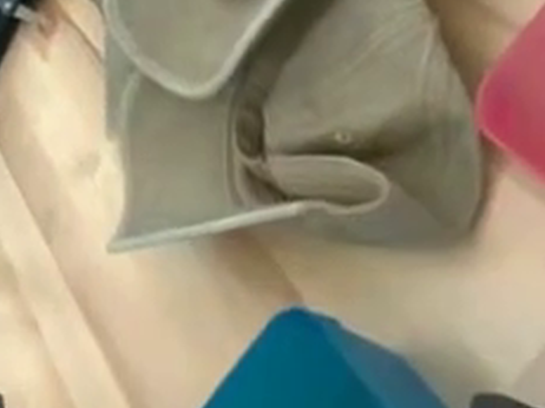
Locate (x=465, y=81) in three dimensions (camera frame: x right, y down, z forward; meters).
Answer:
(0.088, -0.055, 0.379)

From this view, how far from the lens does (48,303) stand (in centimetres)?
57.7

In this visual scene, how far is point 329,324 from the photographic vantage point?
318 millimetres

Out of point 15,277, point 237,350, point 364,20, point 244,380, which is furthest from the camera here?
point 15,277

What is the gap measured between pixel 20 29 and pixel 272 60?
406mm

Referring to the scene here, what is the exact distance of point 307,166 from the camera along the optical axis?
380 mm

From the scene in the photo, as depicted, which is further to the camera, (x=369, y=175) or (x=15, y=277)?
(x=15, y=277)

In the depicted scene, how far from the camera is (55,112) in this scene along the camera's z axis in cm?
64.0

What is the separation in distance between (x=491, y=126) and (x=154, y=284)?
0.272 meters

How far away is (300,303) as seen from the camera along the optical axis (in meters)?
0.408

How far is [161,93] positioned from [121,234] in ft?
0.284

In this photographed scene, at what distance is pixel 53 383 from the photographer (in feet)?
1.787

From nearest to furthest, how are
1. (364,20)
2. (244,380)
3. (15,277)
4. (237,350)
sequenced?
(244,380) → (364,20) → (237,350) → (15,277)

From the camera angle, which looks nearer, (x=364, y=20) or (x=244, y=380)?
(x=244, y=380)

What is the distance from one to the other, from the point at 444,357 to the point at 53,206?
1.214 ft

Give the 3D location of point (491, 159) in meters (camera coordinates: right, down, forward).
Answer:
(0.095, -0.018, 0.357)

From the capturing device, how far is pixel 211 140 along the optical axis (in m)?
0.446

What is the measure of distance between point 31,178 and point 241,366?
0.383m

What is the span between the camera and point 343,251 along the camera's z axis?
39.8 cm

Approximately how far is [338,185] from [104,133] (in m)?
0.247

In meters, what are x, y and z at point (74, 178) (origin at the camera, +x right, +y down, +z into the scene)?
(-0.156, -0.020, 0.594)

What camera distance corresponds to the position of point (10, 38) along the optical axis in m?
0.735

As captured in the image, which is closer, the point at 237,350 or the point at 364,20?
the point at 364,20
